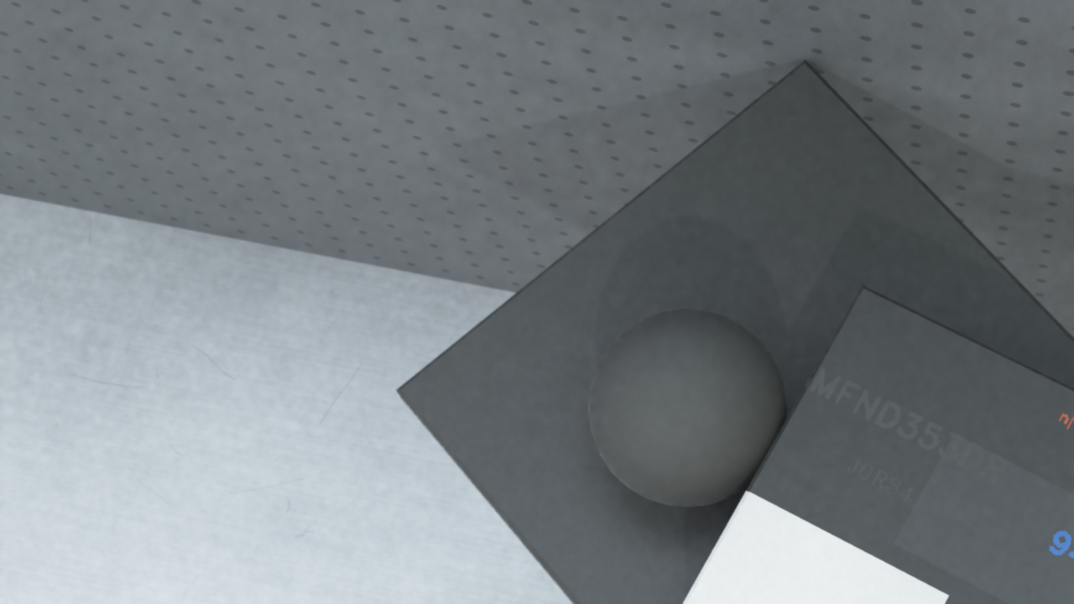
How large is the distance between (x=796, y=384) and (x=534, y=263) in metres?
0.219

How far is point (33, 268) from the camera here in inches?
32.05

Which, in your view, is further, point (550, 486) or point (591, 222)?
point (591, 222)

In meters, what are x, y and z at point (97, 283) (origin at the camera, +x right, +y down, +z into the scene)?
(-0.135, -0.006, 0.809)

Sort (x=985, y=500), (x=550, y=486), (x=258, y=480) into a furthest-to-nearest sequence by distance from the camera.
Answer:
1. (x=258, y=480)
2. (x=550, y=486)
3. (x=985, y=500)

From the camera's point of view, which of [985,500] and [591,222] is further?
[591,222]

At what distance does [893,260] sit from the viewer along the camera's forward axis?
1.820 feet

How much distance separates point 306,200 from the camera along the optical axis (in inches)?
29.70

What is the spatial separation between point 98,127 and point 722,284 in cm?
24.6

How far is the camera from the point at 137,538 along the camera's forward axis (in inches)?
30.74

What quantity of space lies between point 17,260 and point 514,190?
19.2 cm

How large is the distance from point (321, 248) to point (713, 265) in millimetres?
258

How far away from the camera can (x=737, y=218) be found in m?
0.563

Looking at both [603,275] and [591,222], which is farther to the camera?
[591,222]

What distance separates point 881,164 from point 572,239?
180 mm

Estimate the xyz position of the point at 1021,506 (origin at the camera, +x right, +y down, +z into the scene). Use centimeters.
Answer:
(9.3, 3.9, 50.6)

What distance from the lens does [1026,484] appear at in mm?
507

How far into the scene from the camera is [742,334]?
52.1cm

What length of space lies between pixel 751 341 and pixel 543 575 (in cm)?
25.3

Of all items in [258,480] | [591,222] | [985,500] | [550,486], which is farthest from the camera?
[258,480]

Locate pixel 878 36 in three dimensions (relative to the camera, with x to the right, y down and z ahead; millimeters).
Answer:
(72, -56, 555)

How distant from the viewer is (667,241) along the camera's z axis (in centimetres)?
56.3

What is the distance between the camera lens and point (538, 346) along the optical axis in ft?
1.834
